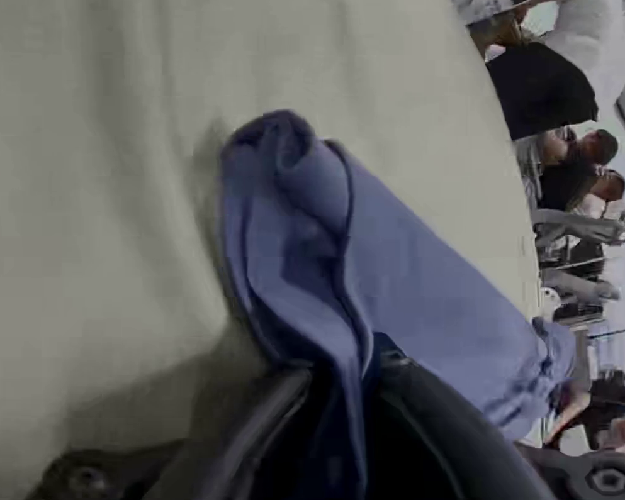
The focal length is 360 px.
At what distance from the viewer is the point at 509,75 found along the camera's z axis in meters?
1.097

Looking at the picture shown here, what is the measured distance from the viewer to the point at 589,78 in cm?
94.5

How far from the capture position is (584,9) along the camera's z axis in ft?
2.963

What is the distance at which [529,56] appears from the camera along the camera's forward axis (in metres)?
1.027

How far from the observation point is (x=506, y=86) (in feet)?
3.680

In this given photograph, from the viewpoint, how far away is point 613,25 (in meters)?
0.814

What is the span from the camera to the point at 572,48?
92.3cm

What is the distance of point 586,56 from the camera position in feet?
2.962
